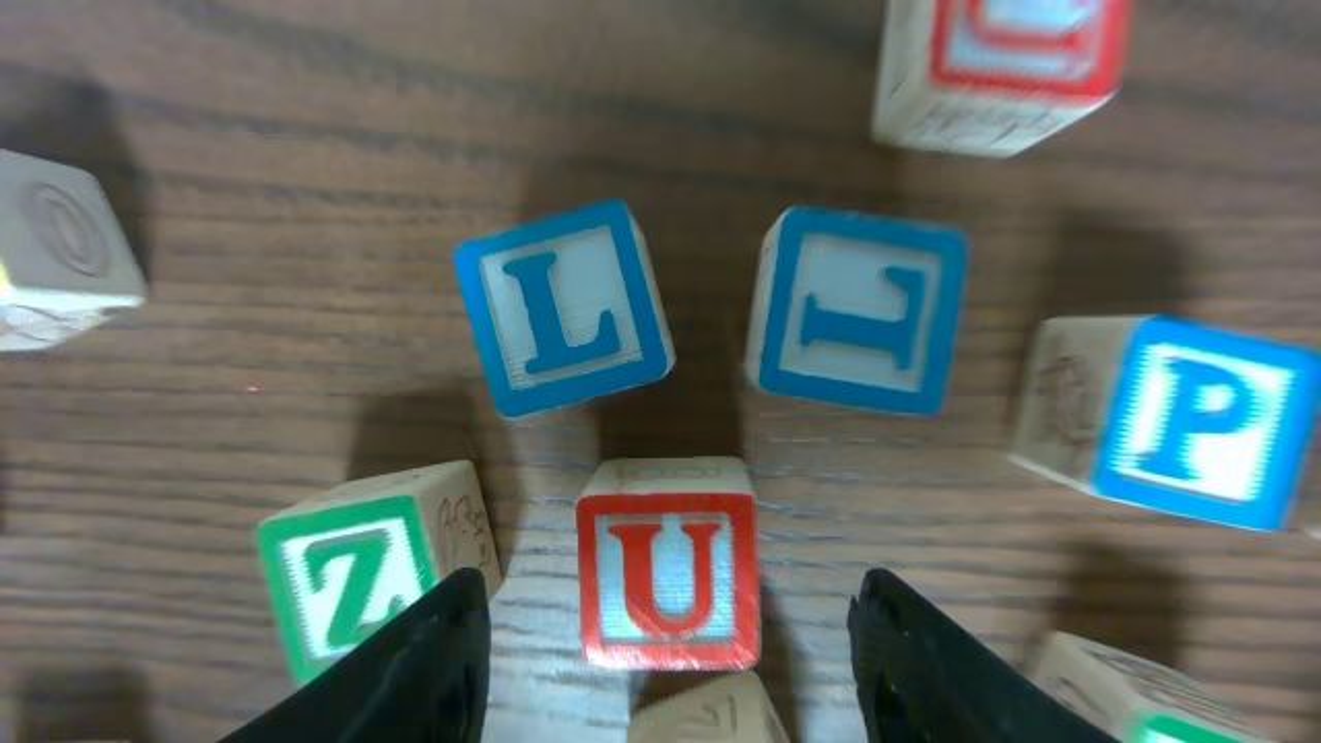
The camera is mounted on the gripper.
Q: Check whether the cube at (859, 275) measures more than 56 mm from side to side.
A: no
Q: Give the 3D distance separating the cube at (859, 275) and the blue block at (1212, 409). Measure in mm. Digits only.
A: 60
